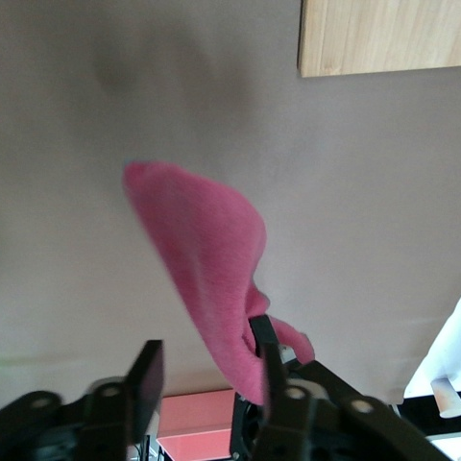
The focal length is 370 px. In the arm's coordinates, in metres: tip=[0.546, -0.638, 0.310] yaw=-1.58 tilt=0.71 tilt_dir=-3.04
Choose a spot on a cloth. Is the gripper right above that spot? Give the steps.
Cloth: at (204, 254)
Spot straight below the gripper: (206, 274)
Error right in the picture ≈ 0.000 m
Error up in the picture ≈ 0.009 m
Picture right, in the arm's axes = (cos(yaw), sin(yaw)) = (cos(-1.58), sin(-1.58)) = (-0.009, -1.000)
Picture up, in the arm's axes = (-sin(yaw), cos(yaw)) = (1.000, -0.009)
Move = error right · picture right + error up · picture up = 0.000 · (-0.009, -1.000) + 0.009 · (1.000, -0.009) = (0.009, 0.000) m
Target = tip + move = (0.546, -0.638) + (0.009, 0.000) = (0.555, -0.638) m
Distance to move = √(0.009² + 0.000²) = 0.009 m
Lined up (within 0.02 m)? 0.009 < 0.02, so yes
